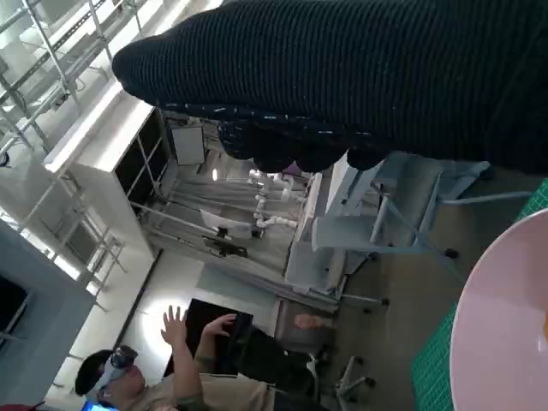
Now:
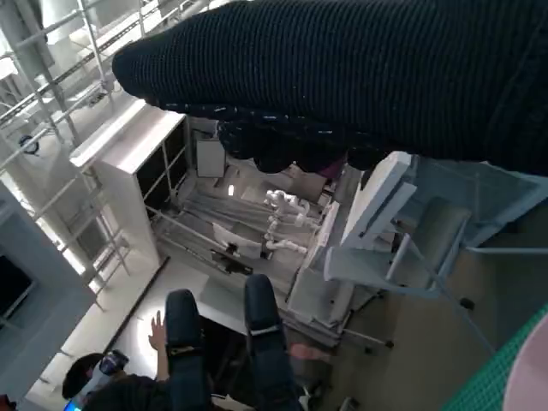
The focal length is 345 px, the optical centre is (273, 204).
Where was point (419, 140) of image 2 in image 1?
on the gripper
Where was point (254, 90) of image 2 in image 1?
on the gripper
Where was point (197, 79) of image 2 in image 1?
on the gripper
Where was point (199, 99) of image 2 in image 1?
on the gripper
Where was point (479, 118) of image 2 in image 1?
on the gripper
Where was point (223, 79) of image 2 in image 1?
on the gripper
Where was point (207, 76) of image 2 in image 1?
on the gripper
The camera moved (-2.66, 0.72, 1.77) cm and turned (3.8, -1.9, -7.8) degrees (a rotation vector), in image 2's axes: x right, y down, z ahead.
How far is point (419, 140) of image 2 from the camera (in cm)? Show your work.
Match in image 1: it moves with the camera, so can't triangulate
Depth ≈ 7.4 cm
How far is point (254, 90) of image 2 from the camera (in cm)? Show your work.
Match in image 1: it moves with the camera, so can't triangulate
Depth ≈ 7.8 cm
